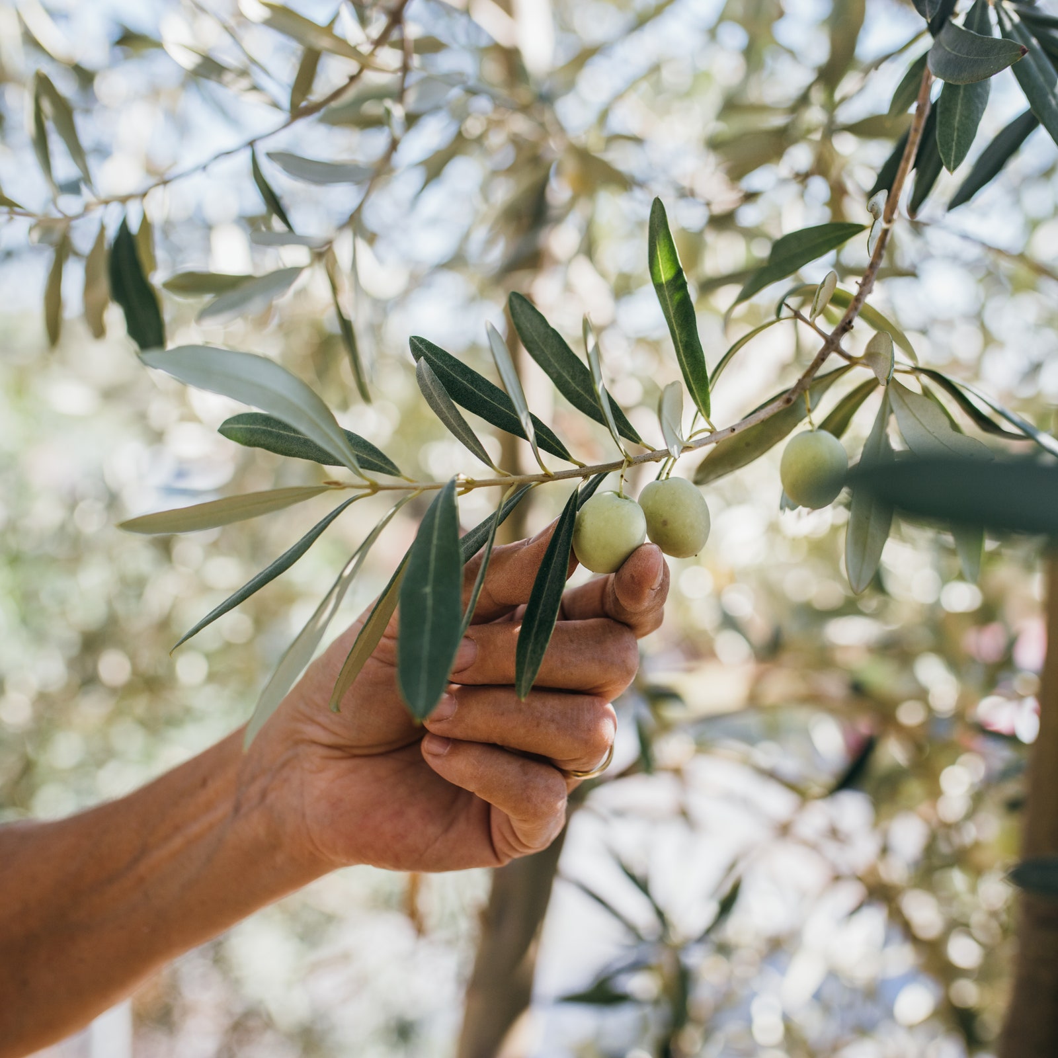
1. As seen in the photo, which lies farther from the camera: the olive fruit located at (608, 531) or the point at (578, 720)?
point at (578, 720)
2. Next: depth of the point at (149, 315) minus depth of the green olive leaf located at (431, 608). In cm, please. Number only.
21.2
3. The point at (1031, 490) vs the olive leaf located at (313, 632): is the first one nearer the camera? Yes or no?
Yes
